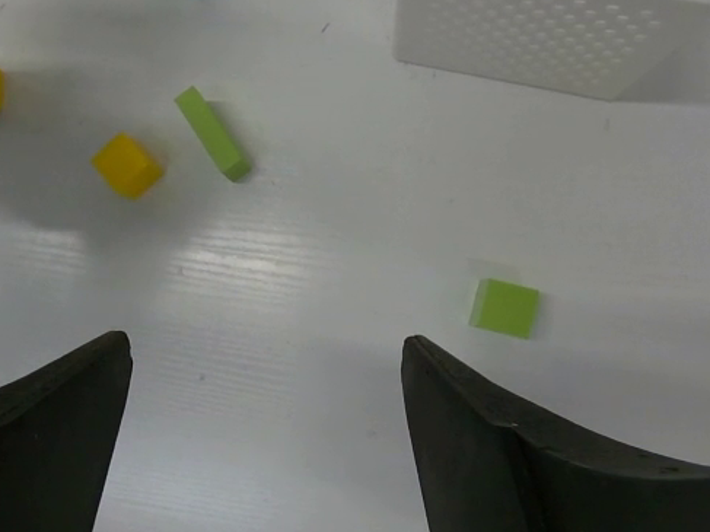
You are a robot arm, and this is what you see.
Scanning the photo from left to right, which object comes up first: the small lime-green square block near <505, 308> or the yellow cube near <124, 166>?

the yellow cube

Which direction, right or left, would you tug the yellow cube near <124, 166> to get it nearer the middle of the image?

right

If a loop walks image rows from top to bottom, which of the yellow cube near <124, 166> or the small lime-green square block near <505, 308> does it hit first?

the yellow cube

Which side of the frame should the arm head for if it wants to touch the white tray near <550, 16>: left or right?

right

